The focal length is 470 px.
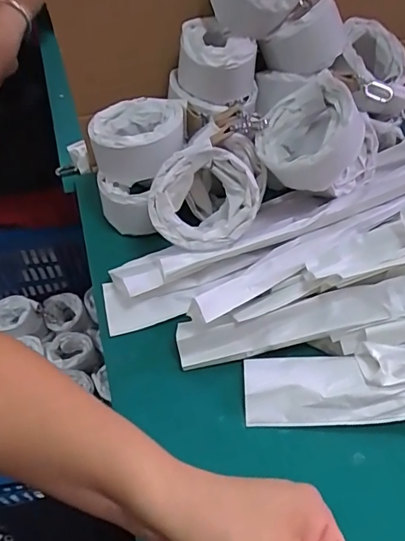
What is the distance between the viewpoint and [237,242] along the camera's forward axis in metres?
0.440

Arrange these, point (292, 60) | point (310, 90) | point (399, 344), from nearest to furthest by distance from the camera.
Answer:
point (399, 344)
point (310, 90)
point (292, 60)

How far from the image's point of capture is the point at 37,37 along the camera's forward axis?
32.19 inches

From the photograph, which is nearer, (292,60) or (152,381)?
(152,381)

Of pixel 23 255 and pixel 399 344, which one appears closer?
pixel 399 344

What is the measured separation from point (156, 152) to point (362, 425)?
30.7cm

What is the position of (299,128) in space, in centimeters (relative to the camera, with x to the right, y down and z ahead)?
(9.6, -14.1, 46.4)

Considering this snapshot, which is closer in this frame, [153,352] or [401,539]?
[401,539]

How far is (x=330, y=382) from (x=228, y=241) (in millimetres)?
150

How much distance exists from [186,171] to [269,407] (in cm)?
21.4

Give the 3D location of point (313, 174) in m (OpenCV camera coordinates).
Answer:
(0.104, -0.090, 0.440)

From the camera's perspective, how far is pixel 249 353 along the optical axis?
41.1cm

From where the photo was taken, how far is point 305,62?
49.9 centimetres

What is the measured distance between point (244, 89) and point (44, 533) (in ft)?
2.219

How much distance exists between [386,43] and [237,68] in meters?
0.215

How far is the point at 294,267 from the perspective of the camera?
41.2 cm

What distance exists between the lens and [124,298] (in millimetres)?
456

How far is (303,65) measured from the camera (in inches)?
19.75

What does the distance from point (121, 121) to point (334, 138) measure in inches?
8.74

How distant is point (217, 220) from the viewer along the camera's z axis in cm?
44.5

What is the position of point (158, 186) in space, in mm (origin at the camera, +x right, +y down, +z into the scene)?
(-39, -75, 422)

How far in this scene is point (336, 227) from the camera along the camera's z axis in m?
0.454

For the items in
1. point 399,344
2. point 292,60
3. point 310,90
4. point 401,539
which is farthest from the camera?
point 292,60
